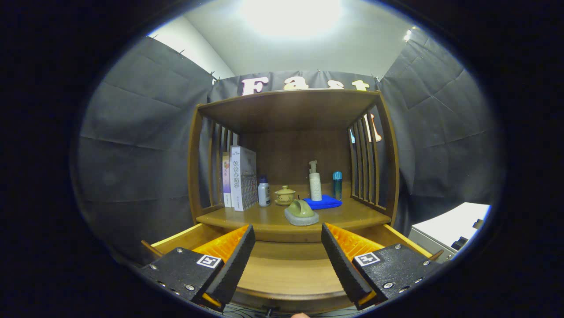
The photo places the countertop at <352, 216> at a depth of 351 mm.
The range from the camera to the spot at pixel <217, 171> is 477 mm.
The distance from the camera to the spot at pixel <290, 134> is 665 mm.
